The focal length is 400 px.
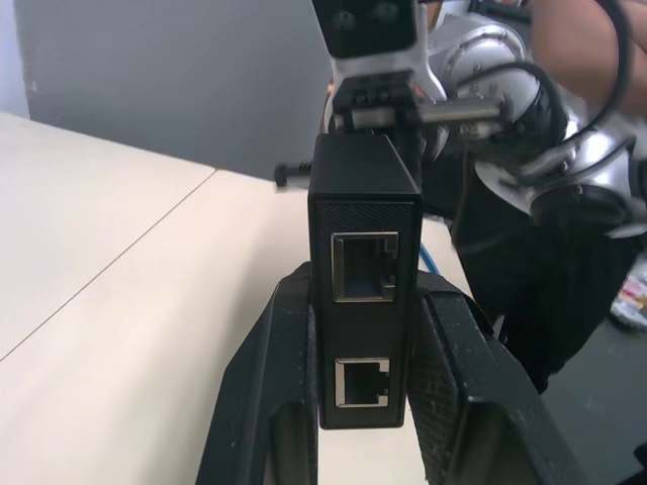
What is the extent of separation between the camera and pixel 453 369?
0.201ft

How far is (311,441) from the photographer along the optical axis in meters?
0.06

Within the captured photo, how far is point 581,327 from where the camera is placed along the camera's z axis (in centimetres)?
85.7

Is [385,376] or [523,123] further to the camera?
[523,123]

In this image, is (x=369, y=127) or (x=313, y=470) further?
(x=369, y=127)

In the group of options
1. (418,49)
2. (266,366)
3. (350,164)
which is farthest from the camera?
(418,49)

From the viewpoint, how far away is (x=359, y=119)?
180 millimetres

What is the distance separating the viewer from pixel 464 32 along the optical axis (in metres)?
0.26

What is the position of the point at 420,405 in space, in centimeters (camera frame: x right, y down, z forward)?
(1.8, 3.1, 7.6)

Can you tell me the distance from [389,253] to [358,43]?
5.42 inches

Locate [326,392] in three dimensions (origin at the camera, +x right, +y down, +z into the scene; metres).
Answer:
(0.000, 0.032, 0.084)

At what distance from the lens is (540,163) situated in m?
0.30

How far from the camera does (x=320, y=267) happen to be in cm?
7.7

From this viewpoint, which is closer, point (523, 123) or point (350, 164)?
point (350, 164)

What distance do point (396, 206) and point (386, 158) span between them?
0.03m

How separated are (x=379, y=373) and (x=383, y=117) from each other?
0.13m

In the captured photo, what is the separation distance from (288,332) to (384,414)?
0.109 feet

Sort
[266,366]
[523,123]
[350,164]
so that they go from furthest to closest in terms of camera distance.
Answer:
1. [523,123]
2. [350,164]
3. [266,366]

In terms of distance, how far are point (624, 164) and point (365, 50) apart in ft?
0.76

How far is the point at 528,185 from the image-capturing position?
0.32m

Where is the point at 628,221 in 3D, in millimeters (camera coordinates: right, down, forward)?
(232, -17, 302)

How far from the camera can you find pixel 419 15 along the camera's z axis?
169 mm

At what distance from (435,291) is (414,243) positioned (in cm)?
1.3
